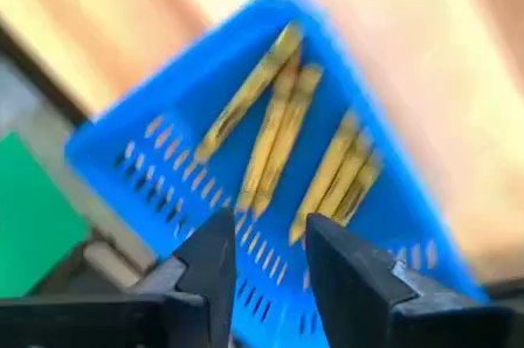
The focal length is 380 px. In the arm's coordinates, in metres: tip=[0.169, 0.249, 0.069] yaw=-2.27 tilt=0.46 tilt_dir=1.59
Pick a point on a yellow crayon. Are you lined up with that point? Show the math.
Yellow crayon: pixel (309, 78)
Going straight down, the gripper lands at: (329, 106)
Gap right in the picture ≈ -0.010 m
Gap up in the picture ≈ 0.013 m
Picture right, in the arm's axes = (cos(yaw), sin(yaw)) = (cos(-2.27), sin(-2.27)) = (-0.644, -0.765)
Picture up, in the arm's axes = (-sin(yaw), cos(yaw)) = (0.765, -0.644)
Move = gap right * picture right + gap up * picture up = -0.010 * (-0.644, -0.765) + 0.013 * (0.765, -0.644) = (0.016, -0.001) m
Target = tip + move = (0.169, 0.249) + (0.016, -0.001) = (0.185, 0.248) m
Distance to move = sqrt(0.016^2 + (-0.001)^2) = 0.016 m
Lined up (within 0.02 m)? 0.016 < 0.02, so yes
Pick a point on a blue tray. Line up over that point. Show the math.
Blue tray: pixel (129, 150)
Going straight down, the gripper lands at: (329, 106)
Gap right in the picture ≈ -0.084 m
Gap up in the picture ≈ -0.023 m
Picture right, in the arm's axes = (cos(yaw), sin(yaw)) = (cos(-2.27), sin(-2.27)) = (-0.644, -0.765)
Picture up, in the arm's axes = (-sin(yaw), cos(yaw)) = (0.765, -0.644)
Move = gap right * picture right + gap up * picture up = -0.084 * (-0.644, -0.765) + (-0.023) * (0.765, -0.644) = (0.037, 0.079) m
Target = tip + move = (0.169, 0.249) + (0.037, 0.079) = (0.206, 0.328) m
Distance to move = sqrt(0.037^2 + 0.079^2) = 0.087 m
Lined up before moving (within 0.02 m)? 0.087 >= 0.02, so no
